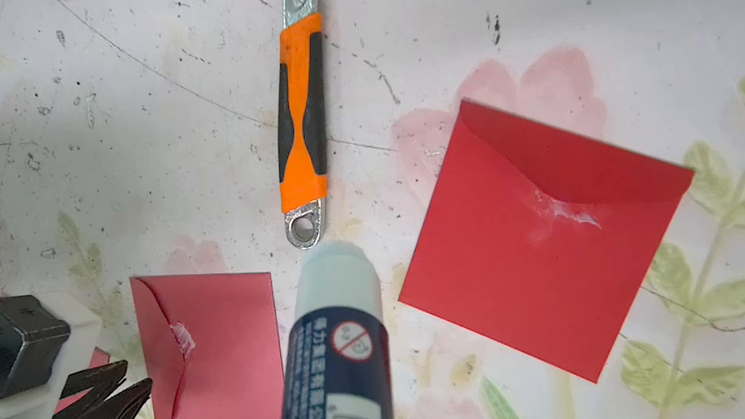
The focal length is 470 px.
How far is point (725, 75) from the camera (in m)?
0.209
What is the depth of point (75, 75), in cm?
31.9
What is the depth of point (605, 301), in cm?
24.0
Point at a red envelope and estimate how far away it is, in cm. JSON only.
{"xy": [549, 215], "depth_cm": 24.1}
